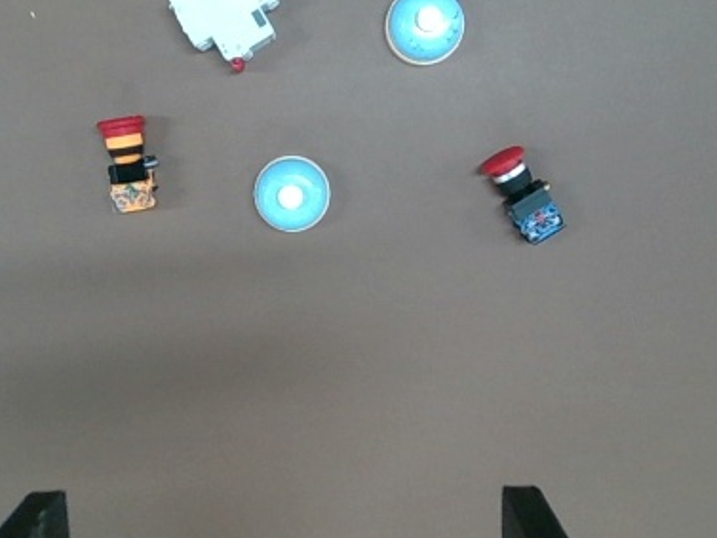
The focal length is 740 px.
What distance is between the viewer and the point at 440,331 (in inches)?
25.76

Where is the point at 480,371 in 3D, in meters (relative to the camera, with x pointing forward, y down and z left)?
(0.662, 0.090, -0.107)

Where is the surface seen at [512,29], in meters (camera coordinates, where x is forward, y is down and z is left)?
(0.610, -0.200, -0.128)

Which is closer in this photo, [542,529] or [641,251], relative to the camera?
[542,529]

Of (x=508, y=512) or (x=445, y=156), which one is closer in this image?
(x=508, y=512)

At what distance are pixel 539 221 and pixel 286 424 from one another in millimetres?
284

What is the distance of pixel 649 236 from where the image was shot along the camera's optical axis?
64.6cm

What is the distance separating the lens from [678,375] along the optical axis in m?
0.67

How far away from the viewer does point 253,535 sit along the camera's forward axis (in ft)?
2.24

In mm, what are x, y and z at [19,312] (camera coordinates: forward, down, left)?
(636, 38, 297)

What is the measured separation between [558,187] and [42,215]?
1.456 feet

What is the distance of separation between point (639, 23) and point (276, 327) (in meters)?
0.40

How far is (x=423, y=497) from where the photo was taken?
682 mm

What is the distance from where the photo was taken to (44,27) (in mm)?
594

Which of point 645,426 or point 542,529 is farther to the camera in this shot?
point 645,426

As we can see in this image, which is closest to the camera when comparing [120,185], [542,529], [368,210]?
[542,529]

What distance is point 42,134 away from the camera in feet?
2.00

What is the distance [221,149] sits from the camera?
619mm

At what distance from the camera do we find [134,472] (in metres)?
0.67

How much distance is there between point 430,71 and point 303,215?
163 mm

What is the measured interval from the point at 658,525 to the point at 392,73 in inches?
18.83

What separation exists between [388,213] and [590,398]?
0.25 metres

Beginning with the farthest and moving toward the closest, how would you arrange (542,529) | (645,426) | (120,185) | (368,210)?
(645,426)
(368,210)
(120,185)
(542,529)
